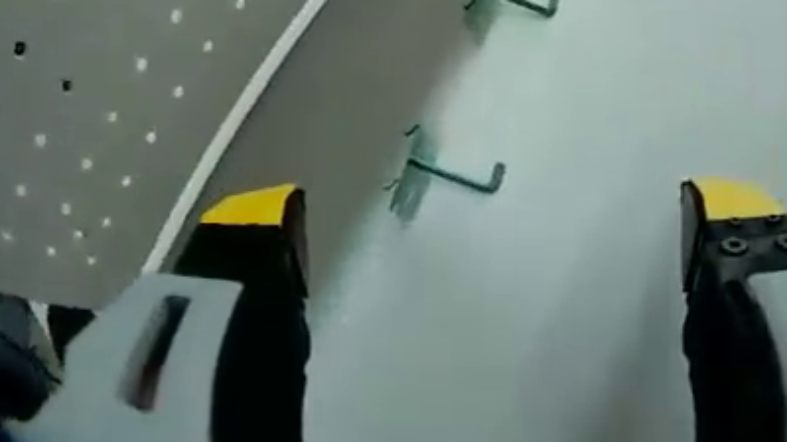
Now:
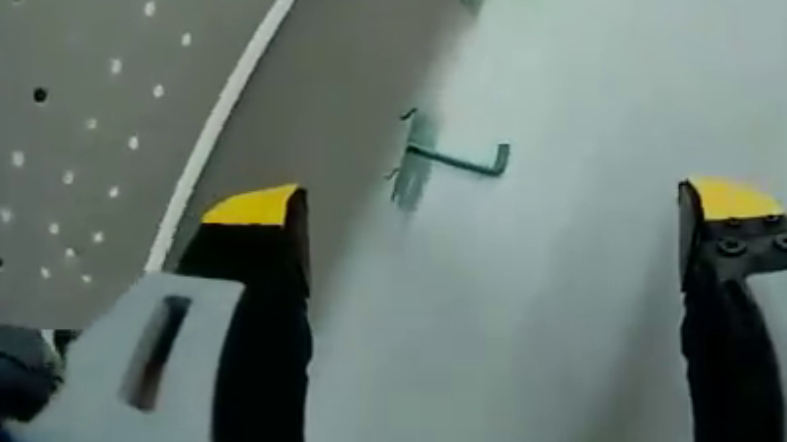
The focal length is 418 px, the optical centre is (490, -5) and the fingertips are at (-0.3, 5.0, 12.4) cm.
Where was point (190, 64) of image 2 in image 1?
[209, 69]
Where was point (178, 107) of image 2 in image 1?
[195, 109]
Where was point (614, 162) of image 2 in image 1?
[612, 183]
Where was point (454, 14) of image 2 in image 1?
[458, 45]
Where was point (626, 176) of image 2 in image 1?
[620, 196]
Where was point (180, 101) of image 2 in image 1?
[198, 104]
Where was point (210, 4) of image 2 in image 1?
[232, 16]
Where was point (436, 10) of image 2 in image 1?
[441, 41]
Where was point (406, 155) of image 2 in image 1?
[407, 167]
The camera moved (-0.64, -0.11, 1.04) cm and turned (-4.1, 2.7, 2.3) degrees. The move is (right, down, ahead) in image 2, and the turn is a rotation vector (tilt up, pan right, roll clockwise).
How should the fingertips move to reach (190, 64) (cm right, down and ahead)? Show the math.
Match in image 1: (209, 69)
Lens distortion: too large to triangulate
Depth: about 14.5 cm
Right of the camera: about -13.0 cm
Down from the camera: about 3.0 cm
From the fingertips = (right, down, depth) - fingertips = (-13.0, 3.0, 14.5) - (-0.3, 5.0, 12.4) = (-12.7, -2.0, 2.1) cm
Would closing now pinch that exact spot? no
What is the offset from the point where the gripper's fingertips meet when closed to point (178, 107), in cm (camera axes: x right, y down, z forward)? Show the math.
Match in image 1: (195, 109)
Lens distortion: too large to triangulate
Depth: about 14.1 cm
Right of the camera: about -13.7 cm
Down from the camera: about 4.9 cm
From the fingertips = (right, down, depth) - fingertips = (-13.7, 4.9, 14.1) - (-0.3, 5.0, 12.4) = (-13.4, -0.1, 1.7) cm
Would closing now pinch that exact spot? no
